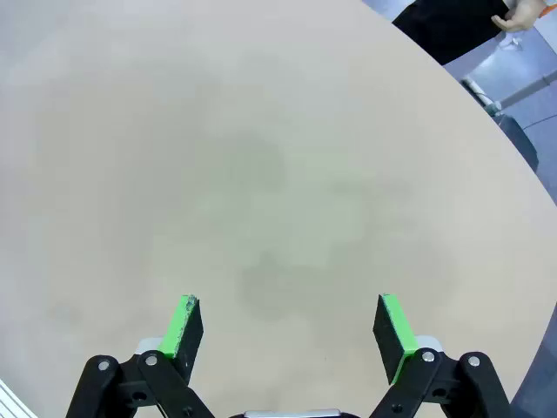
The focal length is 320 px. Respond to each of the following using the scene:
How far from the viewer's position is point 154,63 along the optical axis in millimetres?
261

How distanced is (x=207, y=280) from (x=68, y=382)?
17.3cm

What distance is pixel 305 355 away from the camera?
0.829 ft

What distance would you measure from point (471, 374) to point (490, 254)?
28.3 cm

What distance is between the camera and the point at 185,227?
0.819 feet

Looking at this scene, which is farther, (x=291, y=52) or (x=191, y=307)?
(x=291, y=52)

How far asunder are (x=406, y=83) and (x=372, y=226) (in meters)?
0.17

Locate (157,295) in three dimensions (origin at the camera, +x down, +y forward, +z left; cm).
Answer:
(6.6, 23.9, 10.0)

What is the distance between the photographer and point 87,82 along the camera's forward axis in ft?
0.81

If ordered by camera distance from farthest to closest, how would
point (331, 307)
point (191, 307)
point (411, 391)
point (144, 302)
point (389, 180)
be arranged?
point (389, 180) > point (331, 307) > point (144, 302) > point (191, 307) > point (411, 391)

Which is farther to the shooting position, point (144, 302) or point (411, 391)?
point (144, 302)

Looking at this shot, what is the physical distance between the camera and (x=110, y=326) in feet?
0.75

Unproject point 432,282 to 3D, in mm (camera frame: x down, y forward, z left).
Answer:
(67, 281, -152)

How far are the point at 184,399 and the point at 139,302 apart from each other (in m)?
0.18

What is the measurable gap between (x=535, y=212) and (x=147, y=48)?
0.51 meters

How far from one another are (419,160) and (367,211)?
0.08 meters

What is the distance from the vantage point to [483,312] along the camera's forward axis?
0.948ft

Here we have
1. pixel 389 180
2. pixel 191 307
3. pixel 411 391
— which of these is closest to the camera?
pixel 411 391

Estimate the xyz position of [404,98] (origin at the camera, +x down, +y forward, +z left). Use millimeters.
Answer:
(-123, 301, -133)

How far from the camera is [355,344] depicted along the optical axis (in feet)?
0.86

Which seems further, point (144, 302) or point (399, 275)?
point (399, 275)

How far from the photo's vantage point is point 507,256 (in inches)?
11.95

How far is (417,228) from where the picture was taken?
0.28 metres
